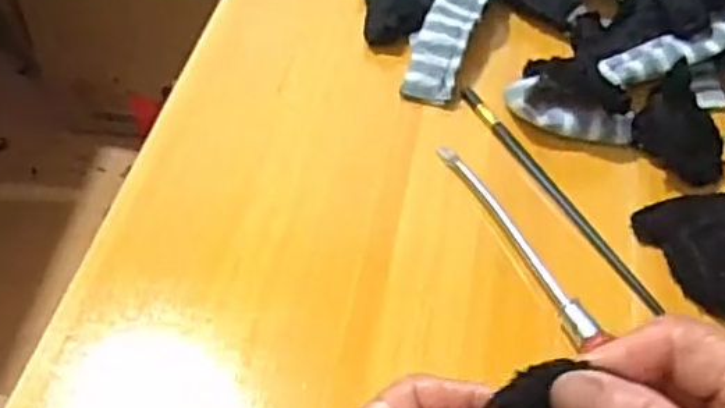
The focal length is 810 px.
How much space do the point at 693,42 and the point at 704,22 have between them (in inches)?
0.54

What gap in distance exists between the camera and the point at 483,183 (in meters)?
0.482

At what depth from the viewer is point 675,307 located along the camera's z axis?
0.420 m

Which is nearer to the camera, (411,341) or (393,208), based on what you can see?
(411,341)

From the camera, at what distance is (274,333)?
421mm

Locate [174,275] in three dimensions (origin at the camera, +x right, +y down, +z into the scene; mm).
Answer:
(-101, 39, 447)

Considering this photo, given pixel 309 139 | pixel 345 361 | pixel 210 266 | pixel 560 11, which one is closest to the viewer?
pixel 345 361

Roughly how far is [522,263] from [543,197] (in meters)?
0.052

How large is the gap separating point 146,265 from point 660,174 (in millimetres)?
304

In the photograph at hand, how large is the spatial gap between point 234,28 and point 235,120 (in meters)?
0.094

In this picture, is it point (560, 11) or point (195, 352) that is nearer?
point (195, 352)

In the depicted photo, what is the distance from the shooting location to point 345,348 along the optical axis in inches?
16.22

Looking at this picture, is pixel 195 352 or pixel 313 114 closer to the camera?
pixel 195 352

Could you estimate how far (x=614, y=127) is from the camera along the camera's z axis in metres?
0.497

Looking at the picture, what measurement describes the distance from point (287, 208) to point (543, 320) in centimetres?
16.2

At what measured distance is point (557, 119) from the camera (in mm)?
500

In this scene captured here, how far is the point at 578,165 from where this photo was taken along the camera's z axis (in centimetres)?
49.0

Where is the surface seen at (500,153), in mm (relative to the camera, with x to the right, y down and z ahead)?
(85, -31, 499)

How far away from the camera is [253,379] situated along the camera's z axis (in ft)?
1.320

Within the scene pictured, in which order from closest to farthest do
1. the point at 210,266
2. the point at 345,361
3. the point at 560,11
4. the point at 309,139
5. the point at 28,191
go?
the point at 345,361 < the point at 210,266 < the point at 309,139 < the point at 560,11 < the point at 28,191

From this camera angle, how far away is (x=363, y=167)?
50.1 centimetres

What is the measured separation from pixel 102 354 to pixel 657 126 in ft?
1.111

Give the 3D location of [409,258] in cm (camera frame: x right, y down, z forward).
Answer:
(2.6, 3.0, 45.1)
